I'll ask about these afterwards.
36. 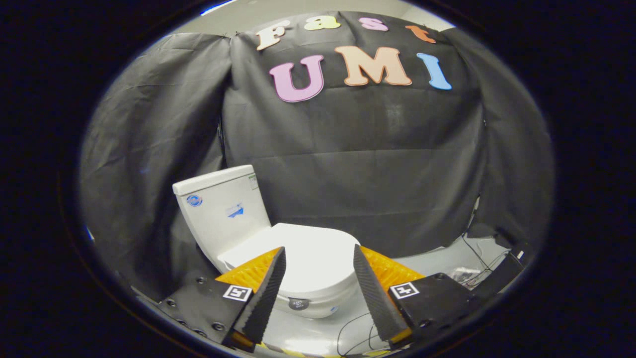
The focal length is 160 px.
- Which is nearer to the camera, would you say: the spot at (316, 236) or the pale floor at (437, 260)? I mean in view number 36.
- The spot at (316, 236), it seems.
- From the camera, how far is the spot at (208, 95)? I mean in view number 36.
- Estimated at 57.5 cm.
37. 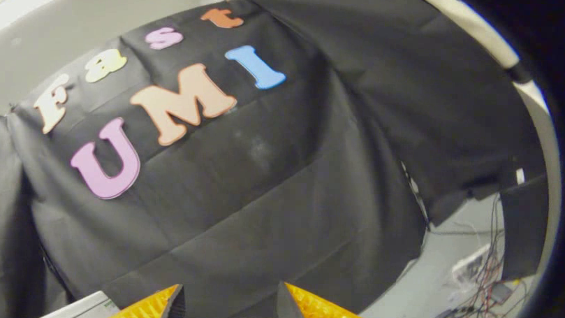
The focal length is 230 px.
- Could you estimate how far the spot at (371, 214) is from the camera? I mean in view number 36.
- It's roughly 77.3 cm from the lens.
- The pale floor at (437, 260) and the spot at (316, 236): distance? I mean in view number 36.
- Looks like 70.7 cm.
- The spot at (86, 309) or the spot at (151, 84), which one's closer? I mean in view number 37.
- The spot at (86, 309) is nearer.
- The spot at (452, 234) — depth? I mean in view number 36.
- Around 71.9 cm.
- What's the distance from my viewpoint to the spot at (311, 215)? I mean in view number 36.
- The camera is 82.4 cm from the spot at (311, 215).
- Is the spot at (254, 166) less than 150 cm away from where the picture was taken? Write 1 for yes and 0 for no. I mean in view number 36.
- 1
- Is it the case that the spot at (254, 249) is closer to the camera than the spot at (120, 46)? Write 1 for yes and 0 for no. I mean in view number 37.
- 1
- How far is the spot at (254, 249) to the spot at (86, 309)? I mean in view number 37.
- That's roughly 56.9 cm.
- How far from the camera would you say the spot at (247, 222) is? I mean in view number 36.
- About 55.3 cm.
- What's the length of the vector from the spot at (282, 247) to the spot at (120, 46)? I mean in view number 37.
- Looks like 130.7 cm.
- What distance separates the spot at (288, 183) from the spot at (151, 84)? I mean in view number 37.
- Roughly 70.7 cm in a straight line.
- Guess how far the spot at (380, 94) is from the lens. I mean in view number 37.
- 99.3 cm from the camera.
